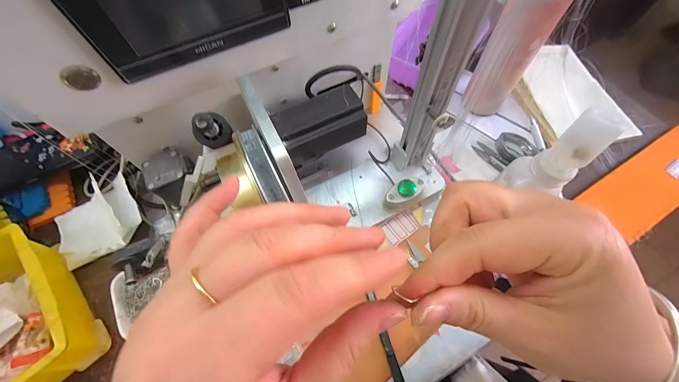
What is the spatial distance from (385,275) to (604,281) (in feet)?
0.271

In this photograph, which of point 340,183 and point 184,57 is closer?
point 184,57

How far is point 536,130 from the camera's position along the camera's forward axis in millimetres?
417

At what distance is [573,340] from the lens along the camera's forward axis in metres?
0.117

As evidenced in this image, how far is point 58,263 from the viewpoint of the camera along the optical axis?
0.361 m

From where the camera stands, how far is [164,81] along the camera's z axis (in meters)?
0.237

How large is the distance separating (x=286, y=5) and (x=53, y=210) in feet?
1.475

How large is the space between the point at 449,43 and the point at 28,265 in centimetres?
48.2

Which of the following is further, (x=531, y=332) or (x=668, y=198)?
(x=668, y=198)

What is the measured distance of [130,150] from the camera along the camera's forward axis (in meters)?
0.311

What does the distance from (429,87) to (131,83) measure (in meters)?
0.257

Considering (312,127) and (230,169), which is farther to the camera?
(312,127)

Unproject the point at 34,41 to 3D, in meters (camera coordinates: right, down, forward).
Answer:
(-0.191, -0.094, 0.181)

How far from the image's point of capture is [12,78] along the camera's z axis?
0.189 metres

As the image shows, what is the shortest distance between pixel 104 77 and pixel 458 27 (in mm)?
274

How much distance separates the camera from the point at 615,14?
125.5 centimetres

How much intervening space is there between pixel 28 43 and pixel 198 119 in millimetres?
107

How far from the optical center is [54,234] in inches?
15.79

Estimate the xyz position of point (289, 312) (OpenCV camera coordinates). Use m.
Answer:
(-0.015, 0.035, 0.084)

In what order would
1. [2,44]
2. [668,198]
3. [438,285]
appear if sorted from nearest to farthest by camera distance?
[438,285], [2,44], [668,198]

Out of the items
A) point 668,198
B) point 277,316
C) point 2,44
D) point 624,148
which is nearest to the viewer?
point 277,316

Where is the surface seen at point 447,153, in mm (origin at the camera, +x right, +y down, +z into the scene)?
(169, -58, 450)

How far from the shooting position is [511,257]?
113mm
